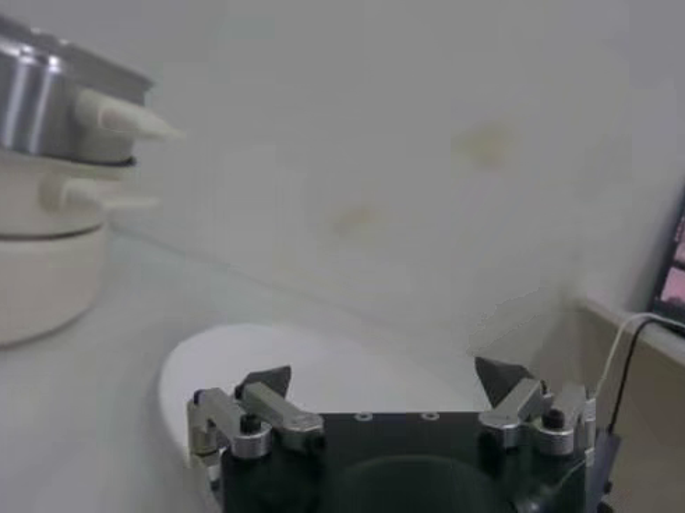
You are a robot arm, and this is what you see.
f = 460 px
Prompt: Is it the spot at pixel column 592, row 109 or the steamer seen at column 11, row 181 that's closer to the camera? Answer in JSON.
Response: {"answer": "steamer seen at column 11, row 181"}

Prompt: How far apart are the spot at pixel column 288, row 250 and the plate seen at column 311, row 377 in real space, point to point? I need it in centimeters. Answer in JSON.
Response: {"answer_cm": 29.3}

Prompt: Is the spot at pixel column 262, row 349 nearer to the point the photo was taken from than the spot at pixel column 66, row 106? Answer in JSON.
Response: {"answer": false}

